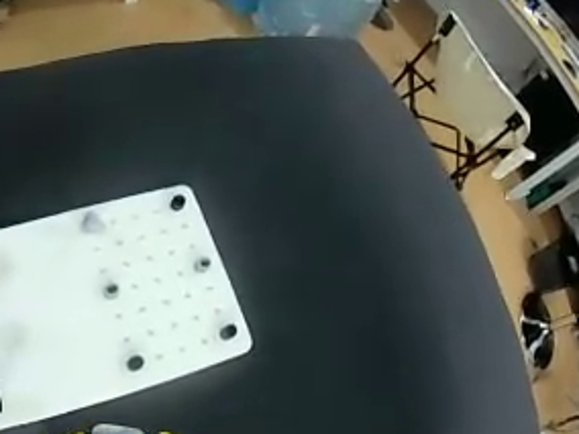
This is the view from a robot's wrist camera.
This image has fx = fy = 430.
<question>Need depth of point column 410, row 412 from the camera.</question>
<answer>Approximately 39.9 centimetres.</answer>
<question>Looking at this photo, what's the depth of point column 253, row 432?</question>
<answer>Approximately 32.0 centimetres.</answer>
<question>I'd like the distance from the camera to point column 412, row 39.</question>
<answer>Approximately 241.3 centimetres.</answer>
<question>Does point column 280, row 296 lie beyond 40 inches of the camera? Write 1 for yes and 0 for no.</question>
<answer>0</answer>
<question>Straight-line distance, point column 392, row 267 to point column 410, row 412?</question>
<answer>Approximately 15.2 centimetres.</answer>
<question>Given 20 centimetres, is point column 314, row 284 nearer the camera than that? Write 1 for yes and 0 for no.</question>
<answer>0</answer>
